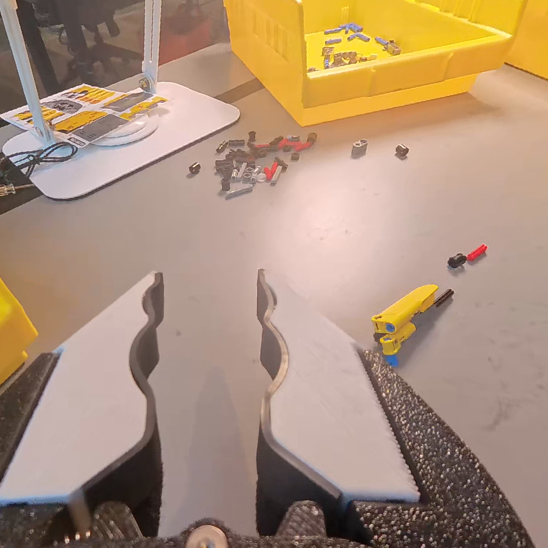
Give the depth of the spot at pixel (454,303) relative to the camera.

24.2 cm.

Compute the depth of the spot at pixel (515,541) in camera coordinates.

5.9 cm.

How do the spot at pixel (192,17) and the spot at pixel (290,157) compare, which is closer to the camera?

The spot at pixel (290,157).

